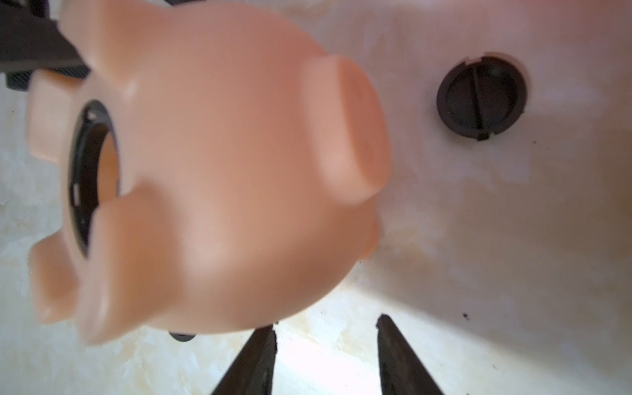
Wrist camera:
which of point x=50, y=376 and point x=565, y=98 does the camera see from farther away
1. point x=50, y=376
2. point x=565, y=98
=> 1. point x=50, y=376
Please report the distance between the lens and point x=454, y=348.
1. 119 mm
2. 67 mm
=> 1. 119 mm
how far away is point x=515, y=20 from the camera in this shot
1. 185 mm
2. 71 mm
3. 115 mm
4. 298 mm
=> 3. 115 mm
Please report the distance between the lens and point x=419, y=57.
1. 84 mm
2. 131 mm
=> 2. 131 mm
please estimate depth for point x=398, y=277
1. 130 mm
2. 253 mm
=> 1. 130 mm
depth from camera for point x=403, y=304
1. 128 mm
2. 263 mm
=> 1. 128 mm
